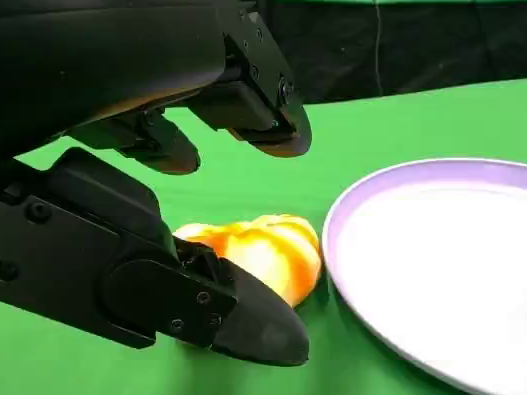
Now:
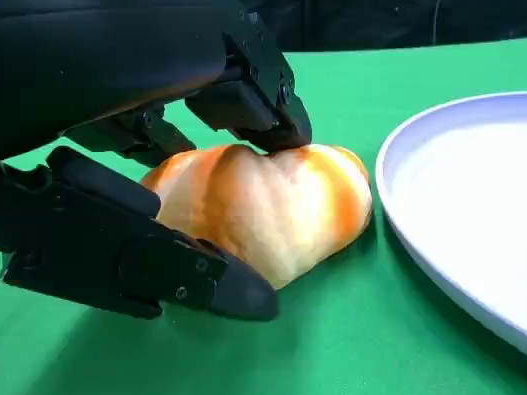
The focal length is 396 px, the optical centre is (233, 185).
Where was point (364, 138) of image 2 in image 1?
[316, 200]
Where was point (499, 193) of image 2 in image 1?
[411, 247]
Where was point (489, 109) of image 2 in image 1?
[406, 176]
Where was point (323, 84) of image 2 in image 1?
hidden
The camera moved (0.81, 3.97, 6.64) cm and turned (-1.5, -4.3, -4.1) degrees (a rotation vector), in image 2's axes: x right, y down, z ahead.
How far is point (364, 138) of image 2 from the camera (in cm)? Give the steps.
Match in image 1: (316, 200)
Lens distortion: small
With the camera's turn undone = (316, 200) rotated by (1.5, 4.3, 4.1) degrees = (347, 197)
Disparity in y = 197 - 138 = 59 px
Pixels from centre = 197 - 185 = 12 px
Depth = (focal length * move down - pixels from centre * move ahead) / disparity = (396 * 3.97 - 12 * 6.64) / 59 = (1572.12 - 79.68) / 59 = 1492.44 / 59 = 25.3 cm
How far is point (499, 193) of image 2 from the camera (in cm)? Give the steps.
Match in image 1: (411, 247)
Lens distortion: small
With the camera's turn undone = (411, 247) rotated by (1.5, 4.3, 4.1) degrees = (442, 253)
Disparity in y = 253 - 193 = 60 px
Pixels from centre = 253 - 185 = 68 px
Depth = (focal length * move down - pixels from centre * move ahead) / disparity = (396 * 3.97 - 68 * 6.64) / 60 = (1572.12 - 451.52) / 60 = 1120.6 / 60 = 18.7 cm
